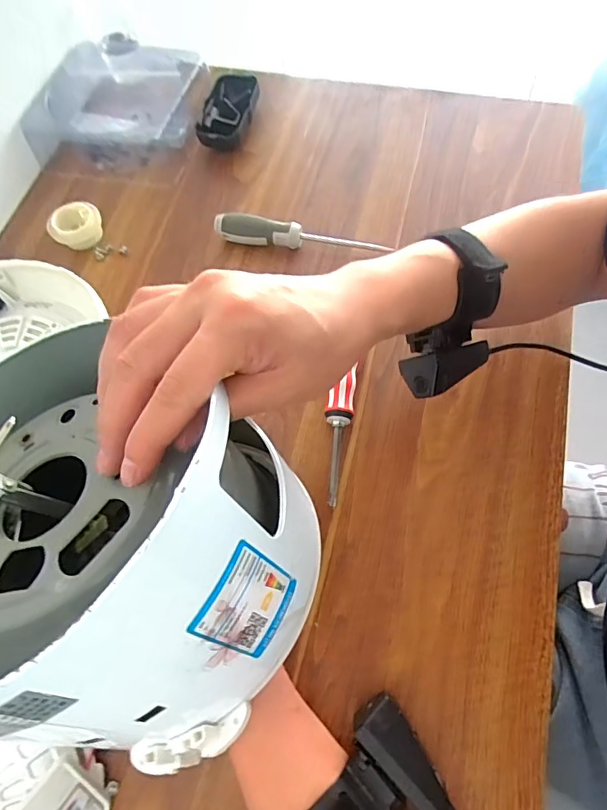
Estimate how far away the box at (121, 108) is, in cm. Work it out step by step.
Opposite edges: (26, 109), (193, 81)
Actual size: about 20.5 cm
Size in pixels = sqrt((193 - 26)^2 + (109 - 81)^2) = 169 px
Focal length: about 470 px
Distance = focal length * actual size / size in pixels = 470 * 20.5 / 169 = 57.0 cm
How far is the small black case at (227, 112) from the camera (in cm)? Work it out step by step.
Opposite edges: (242, 74), (213, 149)
Actual size: about 9.9 cm
Size in pixels = sqrt((242 - 213)^2 + (149 - 74)^2) = 80 px
Distance = focal length * actual size / size in pixels = 470 * 9.9 / 80 = 58.2 cm
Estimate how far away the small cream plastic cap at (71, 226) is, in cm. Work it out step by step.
Opposite edges: (46, 226), (102, 226)
Actual size: about 6.1 cm
Size in pixels = 102 - 46 = 56 px
Distance = focal length * actual size / size in pixels = 470 * 6.1 / 56 = 51.2 cm
